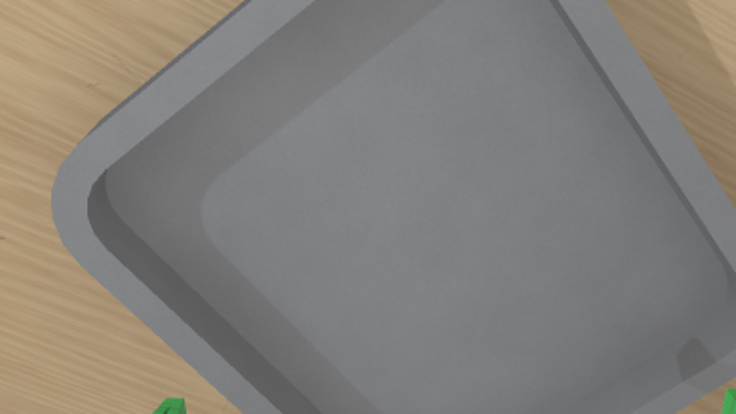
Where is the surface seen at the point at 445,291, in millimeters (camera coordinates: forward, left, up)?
(203, -20, -22)

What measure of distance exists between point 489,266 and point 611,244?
0.032 metres

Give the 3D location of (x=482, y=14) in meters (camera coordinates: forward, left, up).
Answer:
(0.174, -0.026, 0.043)

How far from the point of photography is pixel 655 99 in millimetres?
168

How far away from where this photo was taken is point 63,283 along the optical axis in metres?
0.203

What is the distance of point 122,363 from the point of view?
21.3 cm

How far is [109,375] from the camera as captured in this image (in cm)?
21.4

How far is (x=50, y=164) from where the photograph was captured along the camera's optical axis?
0.189 metres

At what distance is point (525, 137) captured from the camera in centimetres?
18.6

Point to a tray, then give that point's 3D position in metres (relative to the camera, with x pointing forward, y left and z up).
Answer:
(425,215), at (0.194, -0.014, -0.002)

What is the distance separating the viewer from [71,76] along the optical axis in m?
0.181

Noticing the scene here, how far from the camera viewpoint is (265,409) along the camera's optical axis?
199 mm
